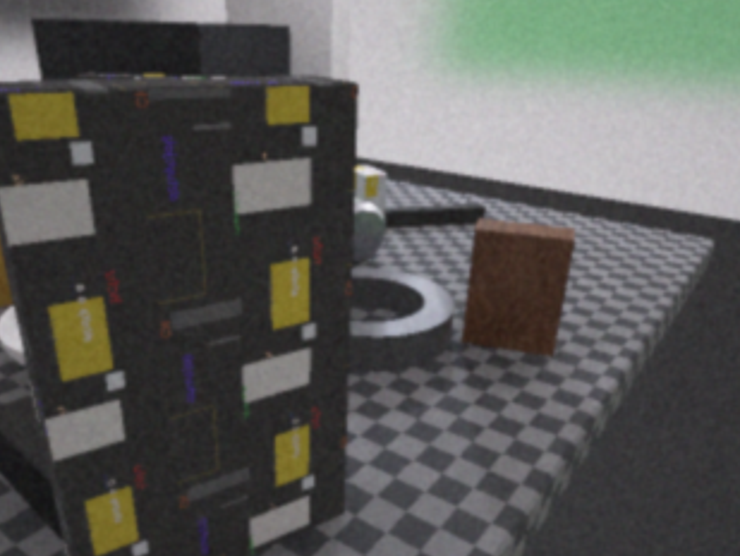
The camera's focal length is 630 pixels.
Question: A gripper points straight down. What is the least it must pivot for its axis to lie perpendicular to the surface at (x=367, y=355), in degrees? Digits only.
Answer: 90

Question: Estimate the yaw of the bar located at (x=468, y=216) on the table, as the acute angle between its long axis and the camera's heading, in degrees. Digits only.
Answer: 72

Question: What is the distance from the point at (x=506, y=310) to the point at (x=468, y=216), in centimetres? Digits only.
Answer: 28.6

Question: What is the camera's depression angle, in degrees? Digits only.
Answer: 21

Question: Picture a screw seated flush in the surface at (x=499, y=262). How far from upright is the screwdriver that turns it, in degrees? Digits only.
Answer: 90

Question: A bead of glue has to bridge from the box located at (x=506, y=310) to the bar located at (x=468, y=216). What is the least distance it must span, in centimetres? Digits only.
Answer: 23.2

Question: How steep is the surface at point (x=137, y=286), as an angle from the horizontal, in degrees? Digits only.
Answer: 90

